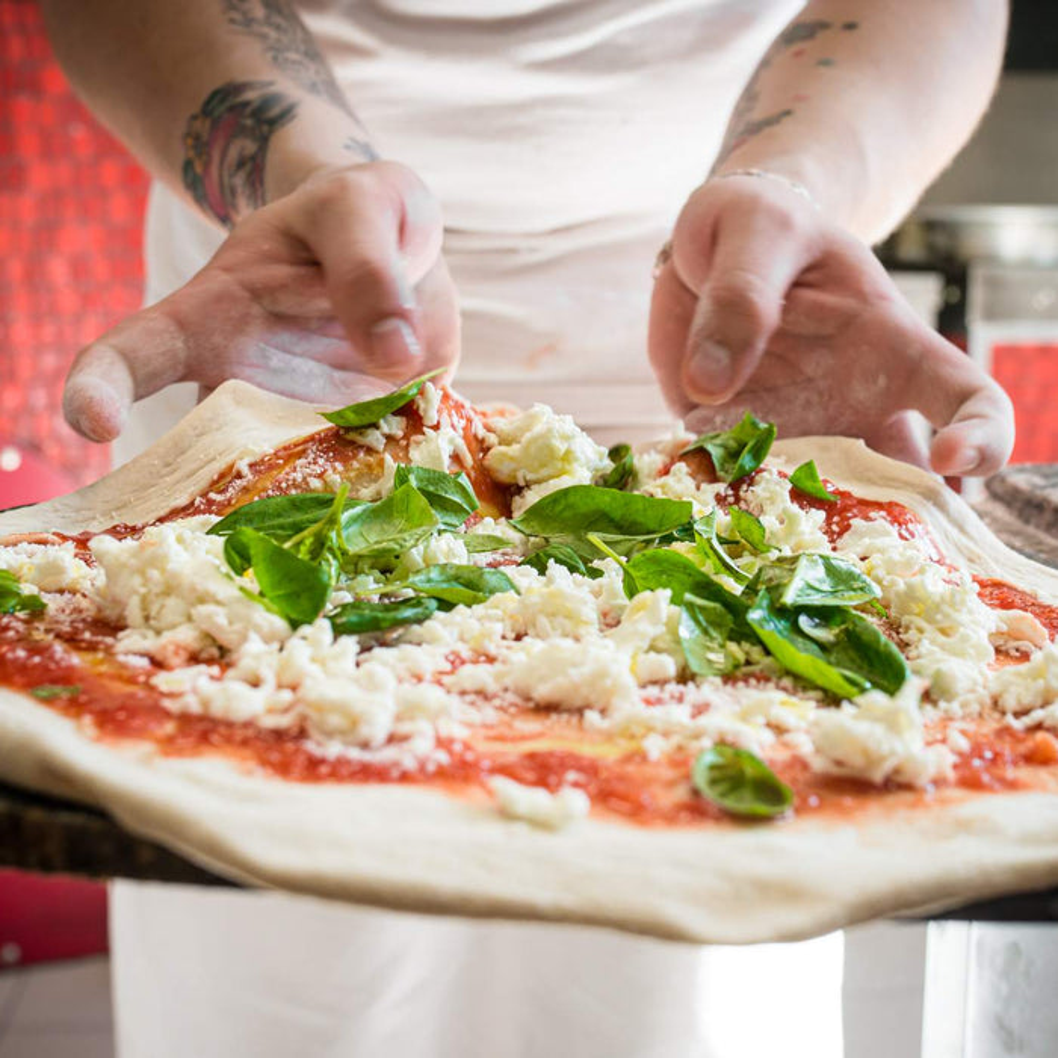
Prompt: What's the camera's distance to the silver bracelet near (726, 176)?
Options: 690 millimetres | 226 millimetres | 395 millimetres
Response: 690 millimetres

